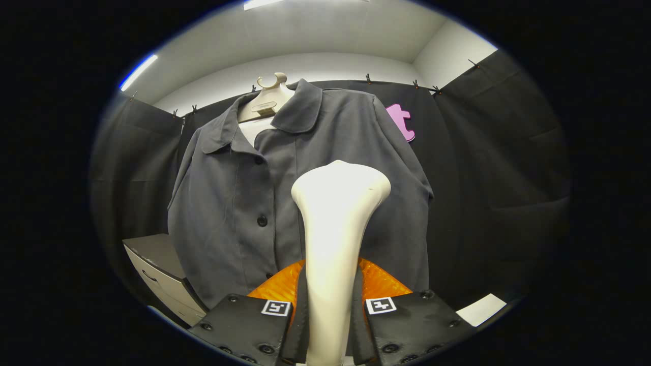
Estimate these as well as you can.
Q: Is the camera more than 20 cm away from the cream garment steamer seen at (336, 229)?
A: No.
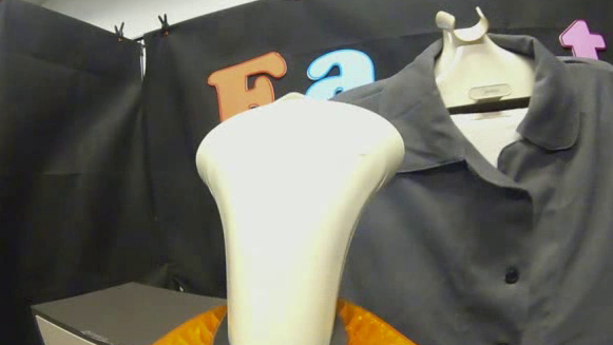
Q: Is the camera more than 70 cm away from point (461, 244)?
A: No.
